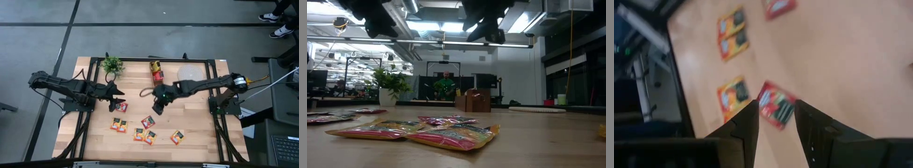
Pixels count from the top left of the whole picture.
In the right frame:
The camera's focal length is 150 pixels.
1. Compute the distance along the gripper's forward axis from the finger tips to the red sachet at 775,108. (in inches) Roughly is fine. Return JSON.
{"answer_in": 6}
